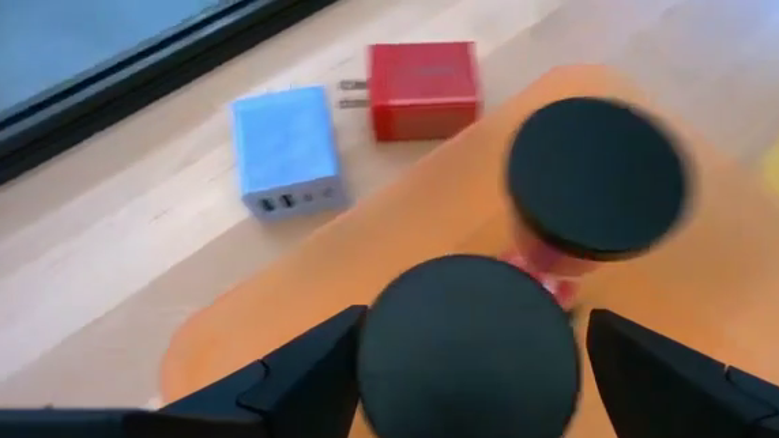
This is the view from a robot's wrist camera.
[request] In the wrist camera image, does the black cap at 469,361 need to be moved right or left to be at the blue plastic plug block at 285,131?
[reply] left
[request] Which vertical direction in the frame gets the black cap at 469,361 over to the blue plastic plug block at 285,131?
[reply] up
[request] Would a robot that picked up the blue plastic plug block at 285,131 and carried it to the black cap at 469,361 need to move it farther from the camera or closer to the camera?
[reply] closer
